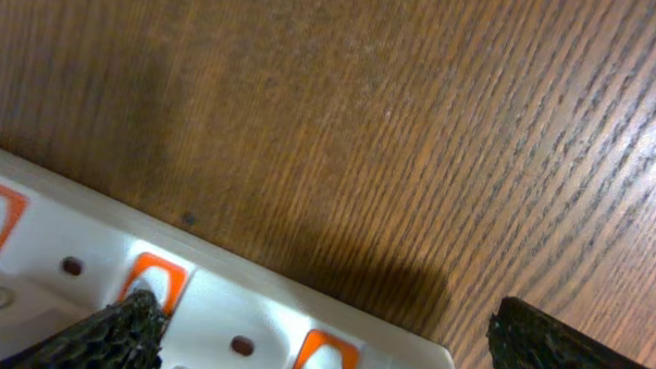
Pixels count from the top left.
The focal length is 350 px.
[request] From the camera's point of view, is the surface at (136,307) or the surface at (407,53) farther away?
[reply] surface at (407,53)
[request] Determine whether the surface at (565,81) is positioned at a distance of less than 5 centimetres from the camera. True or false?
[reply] false
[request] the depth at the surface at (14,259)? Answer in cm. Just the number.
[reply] 10.3
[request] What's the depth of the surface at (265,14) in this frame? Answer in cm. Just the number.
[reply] 10.9
